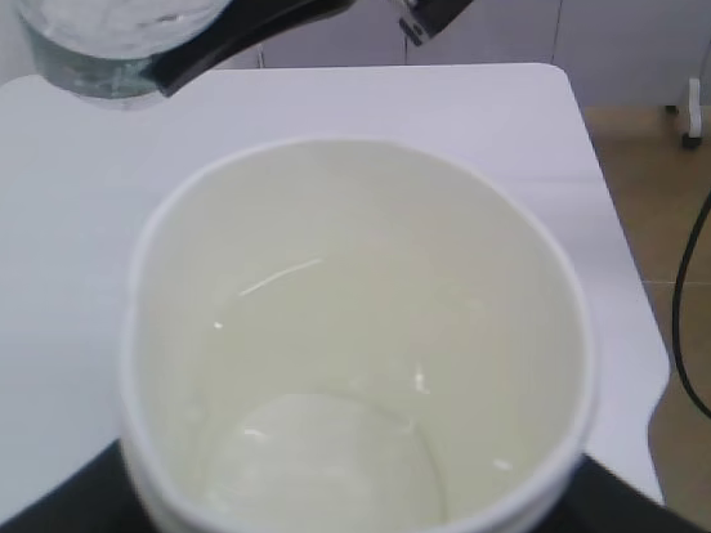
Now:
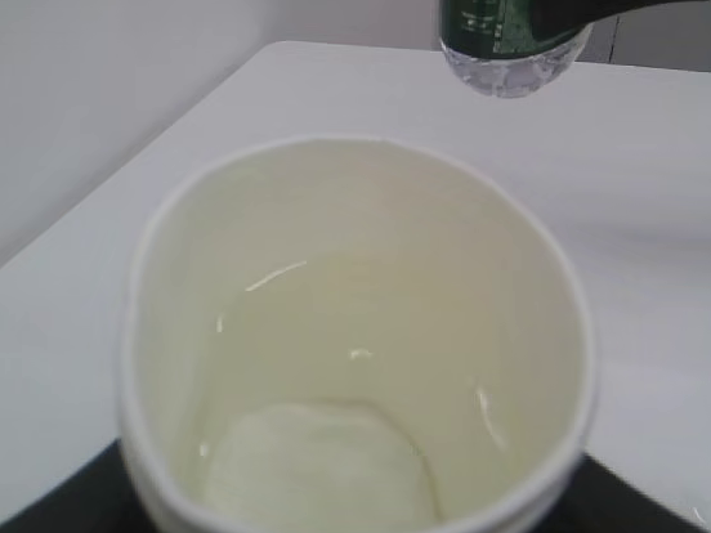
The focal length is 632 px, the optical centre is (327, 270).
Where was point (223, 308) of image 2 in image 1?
moved
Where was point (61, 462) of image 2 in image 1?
out of view
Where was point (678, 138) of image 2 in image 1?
[443, 131]
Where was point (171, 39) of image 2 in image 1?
out of view
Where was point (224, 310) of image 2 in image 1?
moved
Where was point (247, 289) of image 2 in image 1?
moved
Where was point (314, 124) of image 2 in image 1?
[64, 163]
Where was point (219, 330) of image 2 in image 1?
moved
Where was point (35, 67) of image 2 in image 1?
out of view
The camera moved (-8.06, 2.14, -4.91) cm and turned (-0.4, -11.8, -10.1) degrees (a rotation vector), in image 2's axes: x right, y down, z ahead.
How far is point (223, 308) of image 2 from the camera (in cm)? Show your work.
In image 1: it moved, so can't triangulate
Depth ≈ 12.3 cm
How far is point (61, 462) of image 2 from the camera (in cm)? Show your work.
In image 1: out of view, so can't triangulate
Depth ≈ 36.4 cm
